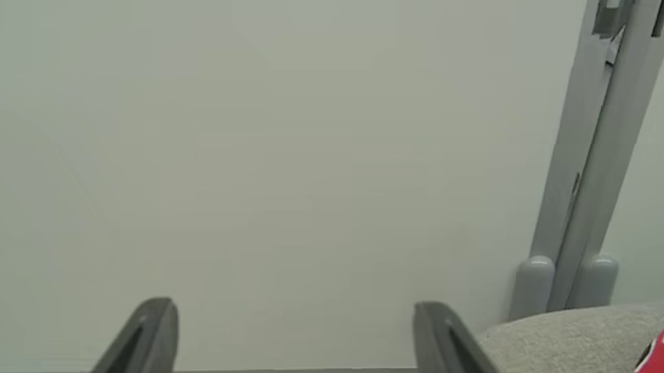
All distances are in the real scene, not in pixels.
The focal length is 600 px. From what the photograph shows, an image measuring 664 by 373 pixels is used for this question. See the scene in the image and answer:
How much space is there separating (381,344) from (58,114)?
1.432ft

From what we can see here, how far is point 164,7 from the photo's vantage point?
0.533m

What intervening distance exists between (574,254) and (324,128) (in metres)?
0.313

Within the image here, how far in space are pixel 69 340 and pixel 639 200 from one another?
0.652m

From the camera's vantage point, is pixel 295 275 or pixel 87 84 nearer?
pixel 87 84

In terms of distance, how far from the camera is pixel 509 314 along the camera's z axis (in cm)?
69.4

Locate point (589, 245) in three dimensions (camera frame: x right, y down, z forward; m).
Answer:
(0.278, 0.066, 0.666)

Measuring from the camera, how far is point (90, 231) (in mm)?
610

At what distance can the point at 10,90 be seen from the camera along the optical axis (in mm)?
545

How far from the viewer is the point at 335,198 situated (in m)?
0.621

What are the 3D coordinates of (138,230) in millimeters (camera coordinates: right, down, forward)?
(-205, 47, 615)

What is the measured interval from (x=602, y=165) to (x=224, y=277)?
1.344 feet

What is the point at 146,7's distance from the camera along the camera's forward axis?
531mm

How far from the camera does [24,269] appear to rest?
0.620 metres

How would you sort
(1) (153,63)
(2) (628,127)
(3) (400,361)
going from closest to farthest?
(1) (153,63), (2) (628,127), (3) (400,361)

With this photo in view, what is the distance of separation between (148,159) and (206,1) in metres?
0.160

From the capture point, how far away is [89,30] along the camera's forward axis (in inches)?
20.98

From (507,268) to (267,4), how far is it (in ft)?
1.242

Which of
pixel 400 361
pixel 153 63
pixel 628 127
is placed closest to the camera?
pixel 153 63

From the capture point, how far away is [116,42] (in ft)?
1.770

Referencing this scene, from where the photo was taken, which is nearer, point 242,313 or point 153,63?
point 153,63

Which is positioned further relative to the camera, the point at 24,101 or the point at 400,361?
the point at 400,361

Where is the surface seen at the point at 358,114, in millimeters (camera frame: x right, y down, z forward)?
(24, -67, 589)
